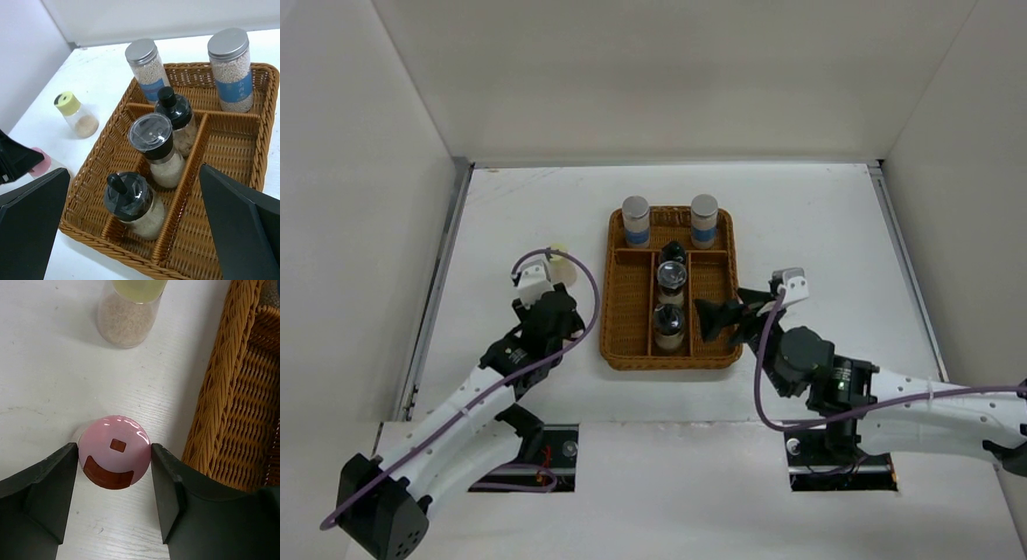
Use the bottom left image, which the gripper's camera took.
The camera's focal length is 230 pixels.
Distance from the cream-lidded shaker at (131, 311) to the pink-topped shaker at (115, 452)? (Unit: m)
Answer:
0.132
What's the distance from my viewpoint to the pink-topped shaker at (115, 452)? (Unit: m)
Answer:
0.138
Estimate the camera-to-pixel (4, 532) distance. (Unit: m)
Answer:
0.057
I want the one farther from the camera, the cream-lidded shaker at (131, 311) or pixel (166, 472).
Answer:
cream-lidded shaker at (131, 311)
